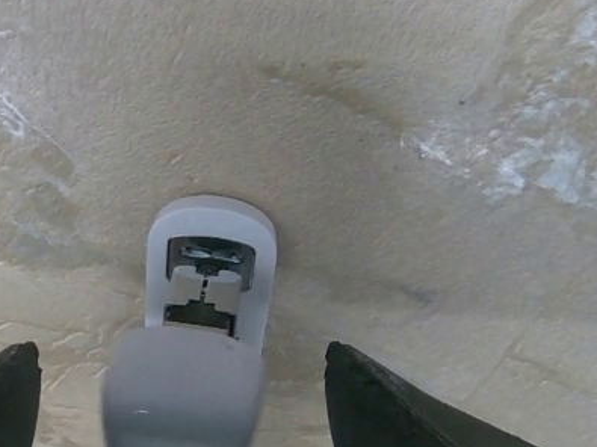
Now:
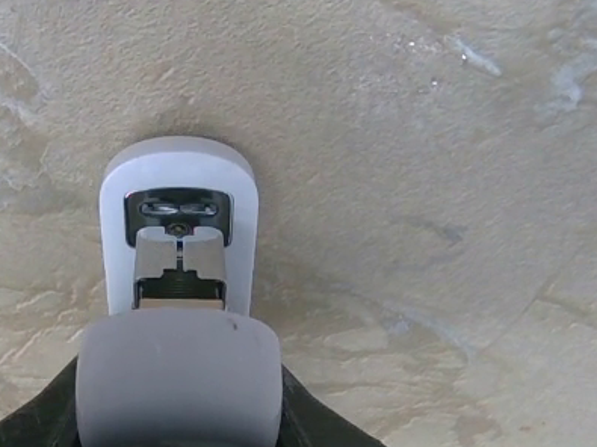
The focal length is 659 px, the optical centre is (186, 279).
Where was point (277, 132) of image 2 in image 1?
[266, 207]
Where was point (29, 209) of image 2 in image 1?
[64, 263]
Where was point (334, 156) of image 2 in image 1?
[316, 228]
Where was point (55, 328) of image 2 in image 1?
[84, 364]
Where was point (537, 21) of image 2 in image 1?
[478, 123]
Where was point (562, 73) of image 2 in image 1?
[505, 164]
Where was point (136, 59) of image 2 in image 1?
[151, 148]
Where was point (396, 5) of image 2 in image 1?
[359, 109]
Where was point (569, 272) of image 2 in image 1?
[533, 334]
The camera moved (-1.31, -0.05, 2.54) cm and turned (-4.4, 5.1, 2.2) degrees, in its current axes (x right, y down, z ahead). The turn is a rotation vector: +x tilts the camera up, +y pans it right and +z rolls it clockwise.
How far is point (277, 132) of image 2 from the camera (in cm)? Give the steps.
Match in image 1: (266, 207)
Lens distortion: small
Without the rotation = (266, 207) rotated by (4.4, -5.1, -2.2) degrees = (204, 154)
Disparity in x = 204 - 277 = -73 px
Pixels from centre = 204 - 186 = 18 px
Depth = (focal length · move right - pixels from centre · move ahead) / disparity = (659 · (-1.31) - 18 · 2.54) / (-73) = (-863.29 - 45.72) / (-73) = -909.01 / (-73) = 12.5 cm
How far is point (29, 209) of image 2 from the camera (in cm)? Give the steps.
Match in image 1: (64, 263)
Lens distortion: small
Without the rotation = (64, 263) rotated by (4.4, -5.1, -2.2) degrees = (0, 217)
Disparity in x = 0 - 29 = -29 px
Pixels from centre = 0 - 186 = -186 px
Depth = (focal length · move right - pixels from centre · move ahead) / disparity = (659 · (-1.31) - (-186) · 2.54) / (-29) = (-863.29 - (-472.44)) / (-29) = -390.85 / (-29) = 13.5 cm
